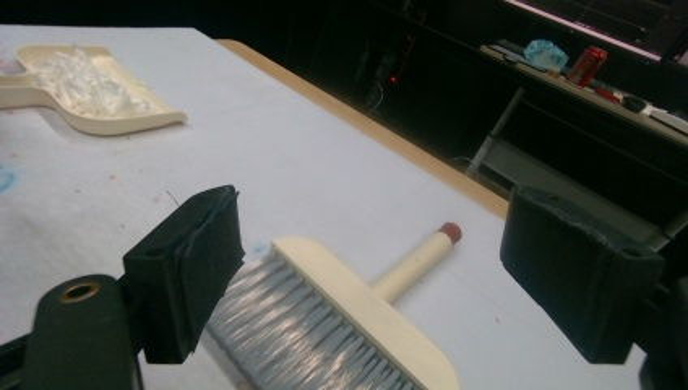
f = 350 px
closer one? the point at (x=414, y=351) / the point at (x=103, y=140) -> point at (x=414, y=351)
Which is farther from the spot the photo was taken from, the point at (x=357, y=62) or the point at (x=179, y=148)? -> point at (x=357, y=62)
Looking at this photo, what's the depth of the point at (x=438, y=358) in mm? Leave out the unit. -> 222
